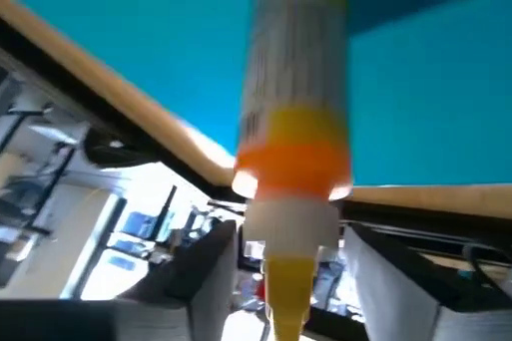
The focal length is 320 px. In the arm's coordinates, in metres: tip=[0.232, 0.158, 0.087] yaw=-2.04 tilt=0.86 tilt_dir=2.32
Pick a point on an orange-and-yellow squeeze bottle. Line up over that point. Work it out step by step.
Orange-and-yellow squeeze bottle: pixel (290, 120)
Spot straight below the gripper: (361, 60)
Gap right in the picture ≈ -0.012 m
Gap up in the picture ≈ 0.031 m (measured in the arm's xy plane; from this camera angle, the point appears below the landing spot)
Picture right, in the arm's axes = (cos(yaw), sin(yaw)) = (cos(-2.04), sin(-2.04)) = (-0.452, -0.892)
Picture up, in the arm's axes = (-sin(yaw), cos(yaw)) = (0.892, -0.452)
Move = gap right × picture right + gap up × picture up = -0.012 × (-0.452, -0.892) + 0.031 × (0.892, -0.452) = (0.033, -0.003) m
New position = tip + move = (0.232, 0.158) + (0.033, -0.003) = (0.265, 0.155) m
Length of the move = √(0.033² + (-0.003)²) = 0.033 m
Lined up before the move (within 0.02 m)? 0.033 ≥ 0.02, so no
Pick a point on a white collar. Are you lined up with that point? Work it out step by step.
White collar: pixel (290, 234)
Spot straight below the gripper: (361, 60)
Gap right in the picture ≈ -0.001 m
Gap up in the picture ≈ 0.021 m (measured in the arm's xy plane; from this camera angle, the point appears below the landing spot)
Picture right, in the arm's axes = (cos(yaw), sin(yaw)) = (cos(-2.04), sin(-2.04)) = (-0.452, -0.892)
Picture up, in the arm's axes = (-sin(yaw), cos(yaw)) = (0.892, -0.452)
Move = gap right × picture right + gap up × picture up = -0.001 × (-0.452, -0.892) + 0.021 × (0.892, -0.452) = (0.019, -0.009) m
New position = tip + move = (0.232, 0.158) + (0.019, -0.009) = (0.251, 0.149) m
Length of the move = √(0.019² + (-0.009)²) = 0.021 m
Lined up (within 0.02 m)? 0.021 ≥ 0.02, so no
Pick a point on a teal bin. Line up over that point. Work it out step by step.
Teal bin: pixel (465, 91)
Spot straight below the gripper: (361, 60)
Gap right in the picture ≈ 0.049 m
Gap up in the picture ≈ -0.006 m
Picture right, in the arm's axes = (cos(yaw), sin(yaw)) = (cos(-2.04), sin(-2.04)) = (-0.452, -0.892)
Picture up, in the arm's axes = (-sin(yaw), cos(yaw)) = (0.892, -0.452)
Move = gap right × picture right + gap up × picture up = 0.049 × (-0.452, -0.892) + (-0.006) × (0.892, -0.452) = (-0.028, -0.041) m
New position = tip + move = (0.232, 0.158) + (-0.028, -0.041) = (0.204, 0.117) m
Length of the move = √((-0.028)² + (-0.041)²) = 0.050 m
Lined up before the move (within 0.02 m)? 0.050 ≥ 0.02, so no
